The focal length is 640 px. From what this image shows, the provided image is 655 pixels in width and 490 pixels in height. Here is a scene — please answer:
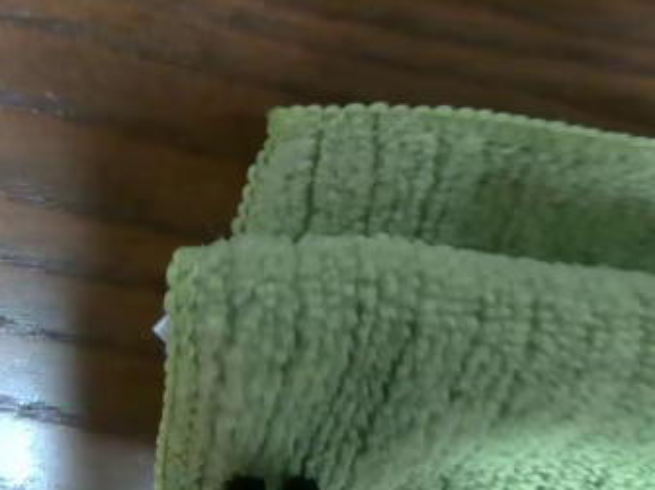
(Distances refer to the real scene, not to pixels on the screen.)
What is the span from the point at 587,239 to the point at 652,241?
1.0 cm

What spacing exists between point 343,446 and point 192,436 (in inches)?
0.84

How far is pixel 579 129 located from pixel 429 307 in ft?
0.111

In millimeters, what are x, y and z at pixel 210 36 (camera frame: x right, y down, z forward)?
(-17, -30, 92)

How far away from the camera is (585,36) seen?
0.103 metres

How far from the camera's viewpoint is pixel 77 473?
0.319ft

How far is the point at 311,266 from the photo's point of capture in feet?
0.281

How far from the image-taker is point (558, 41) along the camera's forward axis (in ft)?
0.335

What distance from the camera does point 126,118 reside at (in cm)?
9.1

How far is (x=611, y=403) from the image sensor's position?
0.092m

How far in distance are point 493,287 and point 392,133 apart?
0.025 metres

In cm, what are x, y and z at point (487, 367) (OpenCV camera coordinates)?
(2.2, 1.7, 8.9)

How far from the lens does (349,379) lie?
0.287ft

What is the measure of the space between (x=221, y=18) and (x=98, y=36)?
18 mm

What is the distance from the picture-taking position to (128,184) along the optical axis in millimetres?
93

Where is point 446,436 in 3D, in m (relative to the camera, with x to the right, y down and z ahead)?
(0.017, 0.027, 0.091)

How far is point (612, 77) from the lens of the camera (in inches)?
4.12

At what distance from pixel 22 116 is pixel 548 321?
3.13 inches
